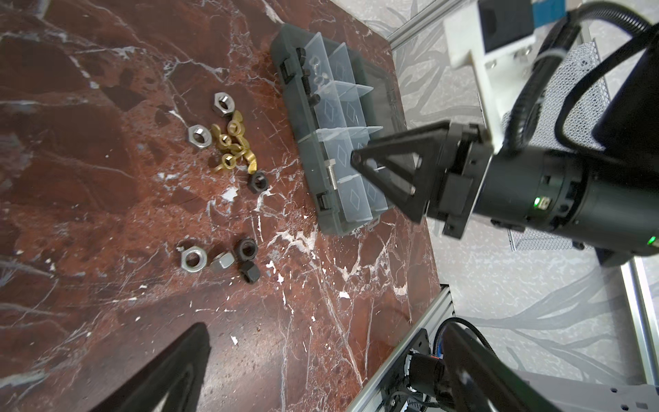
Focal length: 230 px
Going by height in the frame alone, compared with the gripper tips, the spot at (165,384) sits lower.
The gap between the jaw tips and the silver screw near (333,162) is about 317 millimeters.
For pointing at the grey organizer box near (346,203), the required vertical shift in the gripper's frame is down.
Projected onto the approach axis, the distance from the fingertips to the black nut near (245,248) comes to 173 millimeters.
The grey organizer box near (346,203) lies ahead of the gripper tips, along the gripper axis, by 304 millimeters.
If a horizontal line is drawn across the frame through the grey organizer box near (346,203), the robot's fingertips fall below it.
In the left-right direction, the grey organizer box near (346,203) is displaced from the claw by 37 millimeters to the right.
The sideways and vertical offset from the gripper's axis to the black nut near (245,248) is 98 millimeters to the left and 84 millimeters down.
